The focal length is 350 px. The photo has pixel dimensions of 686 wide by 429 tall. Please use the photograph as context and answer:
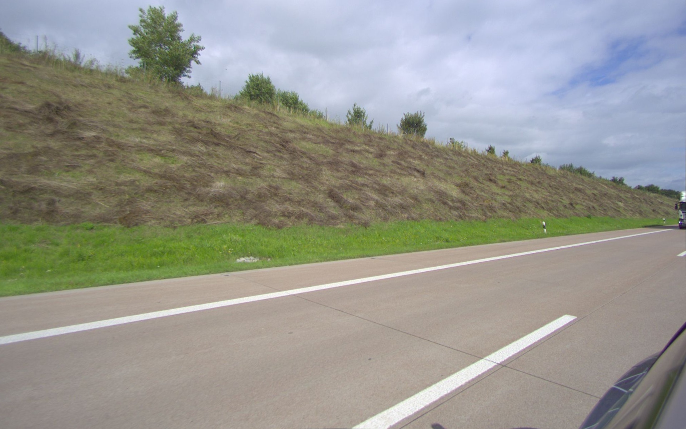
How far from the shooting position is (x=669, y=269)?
367 inches

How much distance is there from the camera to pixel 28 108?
15059 mm

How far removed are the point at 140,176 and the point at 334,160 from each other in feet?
43.6

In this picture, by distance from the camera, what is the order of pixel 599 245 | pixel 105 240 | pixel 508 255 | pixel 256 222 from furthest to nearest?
pixel 599 245, pixel 256 222, pixel 508 255, pixel 105 240

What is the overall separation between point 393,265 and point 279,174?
37.5 ft

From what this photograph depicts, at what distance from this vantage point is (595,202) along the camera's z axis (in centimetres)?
5588

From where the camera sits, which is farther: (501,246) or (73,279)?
(501,246)

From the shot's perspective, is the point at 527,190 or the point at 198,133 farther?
the point at 527,190

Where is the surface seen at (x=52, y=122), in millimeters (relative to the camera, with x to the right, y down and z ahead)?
(-12160, -3615, 15076)

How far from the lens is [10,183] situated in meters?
11.3

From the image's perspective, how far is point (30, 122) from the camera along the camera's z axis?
574 inches

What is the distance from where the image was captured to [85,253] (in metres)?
9.82

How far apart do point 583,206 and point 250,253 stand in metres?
51.1

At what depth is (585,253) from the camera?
1300 centimetres

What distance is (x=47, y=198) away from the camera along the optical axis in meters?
11.4

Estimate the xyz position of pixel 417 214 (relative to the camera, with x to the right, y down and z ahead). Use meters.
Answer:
(5.06, 0.26, 22.67)

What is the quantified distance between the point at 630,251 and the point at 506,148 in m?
57.8

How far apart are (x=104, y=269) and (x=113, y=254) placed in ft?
3.30

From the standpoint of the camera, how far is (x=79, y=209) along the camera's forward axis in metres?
11.7

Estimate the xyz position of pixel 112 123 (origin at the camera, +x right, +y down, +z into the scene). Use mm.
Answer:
(-10781, -3995, 16916)

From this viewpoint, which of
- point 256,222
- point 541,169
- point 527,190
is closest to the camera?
point 256,222

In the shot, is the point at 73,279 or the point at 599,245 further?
the point at 599,245

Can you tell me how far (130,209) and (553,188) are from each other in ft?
168
